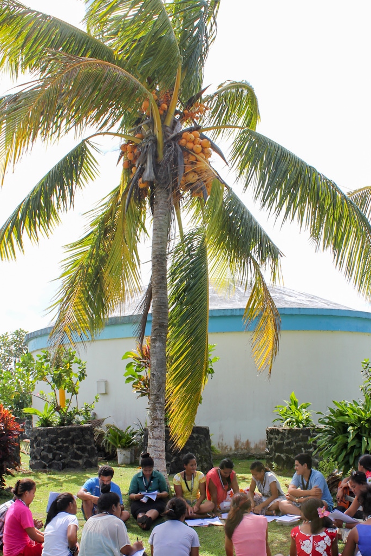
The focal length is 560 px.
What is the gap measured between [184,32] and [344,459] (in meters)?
6.99

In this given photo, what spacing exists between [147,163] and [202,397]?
7.36 m

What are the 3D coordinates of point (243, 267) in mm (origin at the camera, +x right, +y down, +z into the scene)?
(963, -174, 9348)

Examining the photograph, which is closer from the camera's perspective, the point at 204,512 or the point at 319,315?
the point at 204,512

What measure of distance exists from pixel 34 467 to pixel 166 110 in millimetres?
8416

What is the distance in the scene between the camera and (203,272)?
27.6 ft

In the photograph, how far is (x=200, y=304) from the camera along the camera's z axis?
8.16m

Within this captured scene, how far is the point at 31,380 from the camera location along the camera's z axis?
1499 centimetres

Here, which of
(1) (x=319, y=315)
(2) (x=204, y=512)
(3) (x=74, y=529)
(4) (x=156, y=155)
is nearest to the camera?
(3) (x=74, y=529)

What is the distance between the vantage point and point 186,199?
35.1ft

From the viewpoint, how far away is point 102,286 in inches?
386

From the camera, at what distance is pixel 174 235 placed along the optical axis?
32.5ft

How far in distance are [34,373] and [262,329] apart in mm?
6809

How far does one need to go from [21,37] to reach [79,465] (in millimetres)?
8906

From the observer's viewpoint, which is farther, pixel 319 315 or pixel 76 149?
pixel 319 315

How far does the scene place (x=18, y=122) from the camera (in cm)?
679

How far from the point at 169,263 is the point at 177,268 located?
0.76 meters

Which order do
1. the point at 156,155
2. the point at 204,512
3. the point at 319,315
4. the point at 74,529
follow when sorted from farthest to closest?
the point at 319,315 > the point at 156,155 > the point at 204,512 > the point at 74,529

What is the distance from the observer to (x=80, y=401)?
16538 mm

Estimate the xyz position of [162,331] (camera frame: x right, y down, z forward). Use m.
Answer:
(-0.36, 0.84, 8.71)

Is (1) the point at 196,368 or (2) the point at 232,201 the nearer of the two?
(1) the point at 196,368

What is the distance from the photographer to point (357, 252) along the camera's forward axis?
8.34 metres

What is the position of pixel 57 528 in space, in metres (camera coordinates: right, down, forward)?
(-1.31, 2.57, 5.63)
